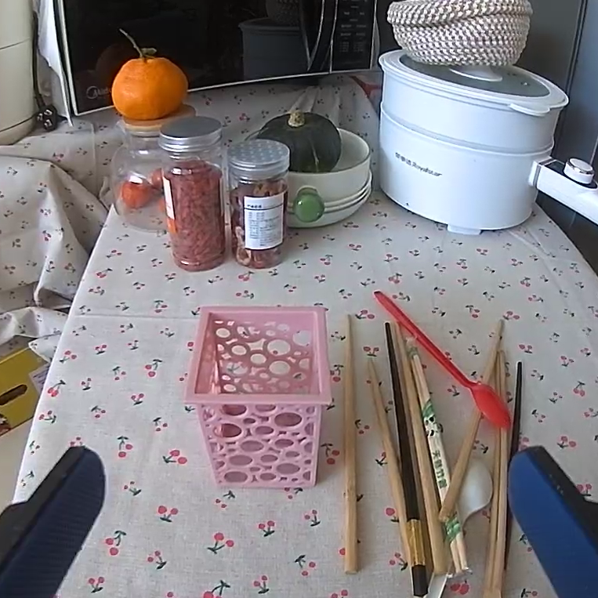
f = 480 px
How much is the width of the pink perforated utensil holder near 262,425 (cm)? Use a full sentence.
Side to side, the width of the pink perforated utensil holder near 262,425 is about 8 centimeters.
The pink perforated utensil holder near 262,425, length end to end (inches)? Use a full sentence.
Physically, the pink perforated utensil holder near 262,425 is about 5 inches in length.
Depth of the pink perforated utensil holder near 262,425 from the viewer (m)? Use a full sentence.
In camera coordinates, the pink perforated utensil holder near 262,425 has a depth of 0.27 meters.
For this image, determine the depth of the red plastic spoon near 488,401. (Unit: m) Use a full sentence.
Looking through the camera, the red plastic spoon near 488,401 is about 0.35 meters away.
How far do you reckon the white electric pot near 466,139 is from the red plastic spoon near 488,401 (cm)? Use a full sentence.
The direct distance between the white electric pot near 466,139 and the red plastic spoon near 488,401 works out to 28 centimeters.
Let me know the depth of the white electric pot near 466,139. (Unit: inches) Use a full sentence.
The distance from the camera to the white electric pot near 466,139 is 18 inches.
